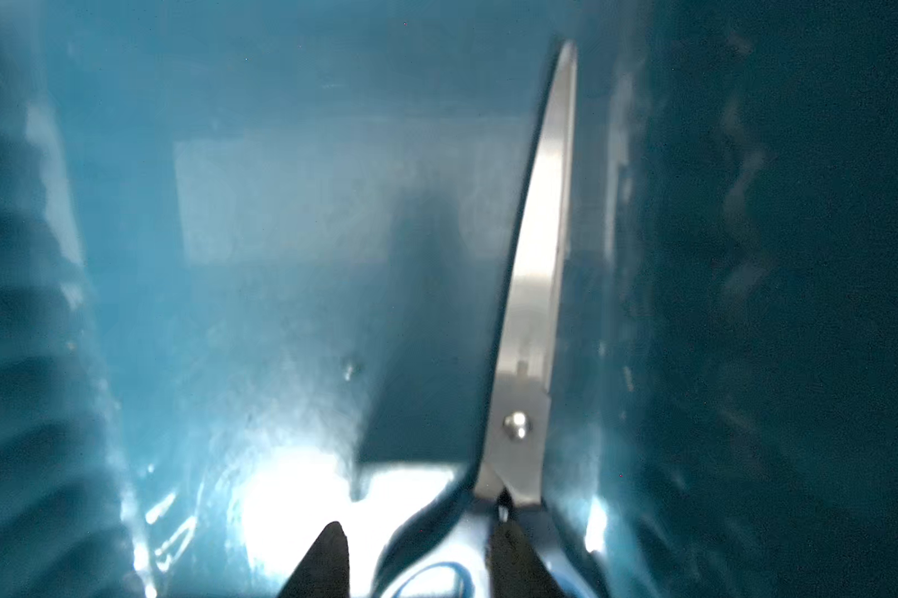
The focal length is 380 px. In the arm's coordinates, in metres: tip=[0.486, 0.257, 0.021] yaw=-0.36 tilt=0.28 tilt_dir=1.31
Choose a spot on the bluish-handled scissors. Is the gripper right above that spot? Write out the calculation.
Bluish-handled scissors: at (536, 261)
Where the gripper would land: (427, 536)
Error right in the picture ≈ 0.025 m
Error up in the picture ≈ 0.065 m
Picture right, in the arm's axes = (cos(yaw), sin(yaw)) = (cos(-0.36), sin(-0.36)) = (0.936, -0.352)
Picture up, in the arm's axes = (-sin(yaw), cos(yaw)) = (0.352, 0.936)
Move = error right × picture right + error up × picture up = 0.025 × (0.936, -0.352) + 0.065 × (0.352, 0.936) = (0.046, 0.052) m
New position = tip + move = (0.486, 0.257) + (0.046, 0.052) = (0.532, 0.309) m
Distance to move = √(0.046² + 0.052²) = 0.069 m
Lined up (within 0.02 m)? 0.069 ≥ 0.02, so no
